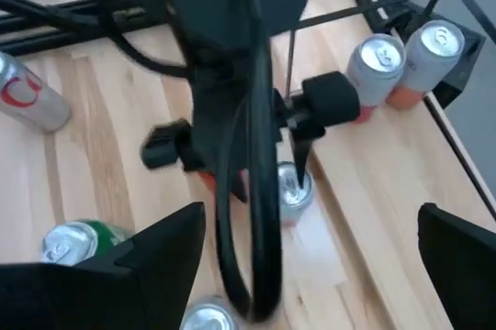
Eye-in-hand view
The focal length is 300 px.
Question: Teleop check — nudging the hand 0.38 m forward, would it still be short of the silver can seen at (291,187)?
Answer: no

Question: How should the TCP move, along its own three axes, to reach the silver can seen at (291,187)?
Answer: left: 0.004 m, down: 0.089 m, forward: 0.219 m

